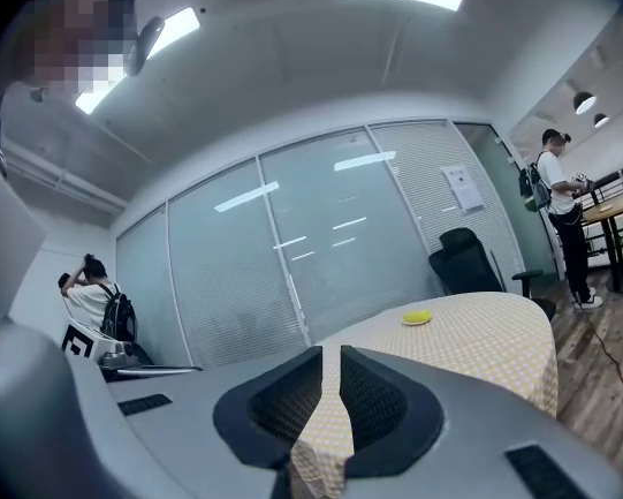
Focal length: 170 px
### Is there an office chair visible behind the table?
Yes, a black office chair is visible behind the table.

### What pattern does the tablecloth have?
A yellow and white check

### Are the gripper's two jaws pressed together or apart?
Slightly apart

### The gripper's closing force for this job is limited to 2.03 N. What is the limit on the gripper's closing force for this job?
The gripper's closing force is limited to 2.03 N.

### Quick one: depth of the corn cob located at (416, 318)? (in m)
~0.63 meters

